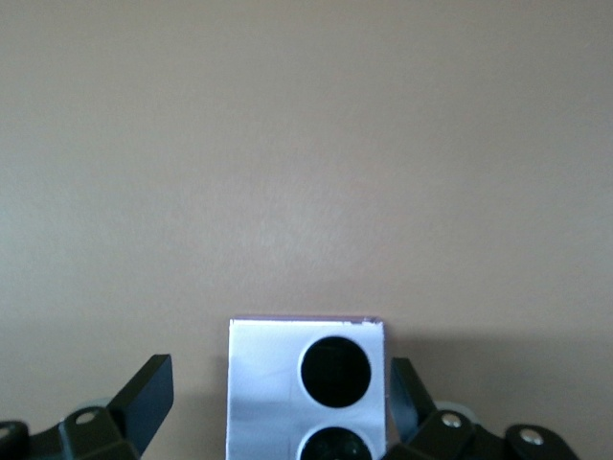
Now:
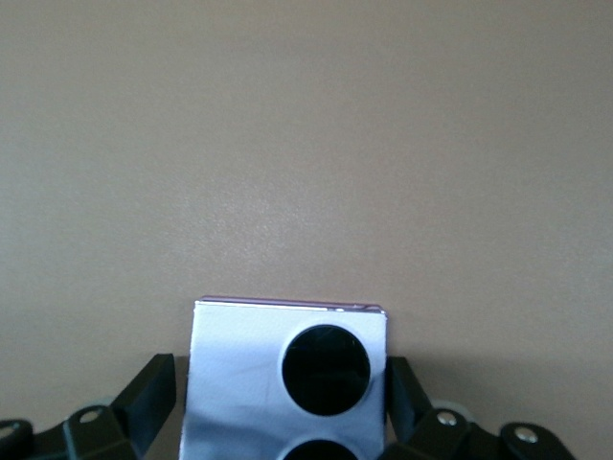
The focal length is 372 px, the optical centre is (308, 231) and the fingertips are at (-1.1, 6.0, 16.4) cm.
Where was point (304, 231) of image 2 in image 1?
[305, 257]
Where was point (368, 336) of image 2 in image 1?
[368, 344]
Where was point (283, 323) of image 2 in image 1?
[300, 336]
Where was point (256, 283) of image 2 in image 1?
[270, 302]
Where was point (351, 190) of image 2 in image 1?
[341, 219]
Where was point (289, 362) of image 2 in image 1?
[306, 366]
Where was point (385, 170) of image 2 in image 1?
[368, 199]
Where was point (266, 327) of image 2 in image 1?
[286, 339]
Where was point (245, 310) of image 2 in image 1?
[269, 327]
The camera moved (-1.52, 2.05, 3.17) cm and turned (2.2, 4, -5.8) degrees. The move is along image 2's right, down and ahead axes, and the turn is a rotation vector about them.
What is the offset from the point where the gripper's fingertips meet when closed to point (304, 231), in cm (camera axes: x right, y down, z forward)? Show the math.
In image 1: (305, 257)
Lens distortion: small
With the camera's turn undone = (305, 257) rotated by (-2.2, -4, 5.8) degrees = (276, 270)
Parallax in y = 270 − 231 = 39 px
Pixels from centre = 270 − 231 = 39 px
Depth = (focal length × move down − pixels from centre × move ahead) / parallax = (372 × 2.05 − 39 × 3.17) / 39 = (762.6 − 123.63) / 39 = 638.97 / 39 = 16.4 cm
Right of the camera = (x − centre x) × depth / focal length = (304 − 308) × 16.4 / 372 = -0.2 cm
Down from the camera = (y − centre y) × depth / focal length = (231 − 231) × 16.4 / 372 = 0.0 cm
From the fingertips = (right, down, depth) − fingertips = (-0.2, 0.0, 16.4) − (-1.1, 6.0, 16.4) = (0.9, -6.0, 0.0) cm
Would closing now pinch that exact spot? no
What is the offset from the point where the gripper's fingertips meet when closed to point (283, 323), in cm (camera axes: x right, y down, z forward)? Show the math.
In image 1: (300, 336)
Lens distortion: small
With the camera's turn undone = (300, 336) rotated by (-2.2, -4, 5.8) degrees = (262, 349)
Parallax in y = 349 − 323 = 26 px
Pixels from centre = 349 − 231 = 118 px
Depth = (focal length × move down − pixels from centre × move ahead) / parallax = (372 × 2.05 − 118 × 3.17) / 26 = (762.6 − 374.06) / 26 = 388.54 / 26 = 14.9 cm
Right of the camera = (x − centre x) × depth / focal length = (283 − 308) × 14.9 / 372 = -1.0 cm
Down from the camera = (y − centre y) × depth / focal length = (323 − 231) × 14.9 / 372 = 3.7 cm
From the fingertips = (right, down, depth) − fingertips = (-1.0, 3.7, 14.9) − (-1.1, 6.0, 16.4) = (0.1, -2.3, -1.5) cm
Would closing now pinch that exact spot? no
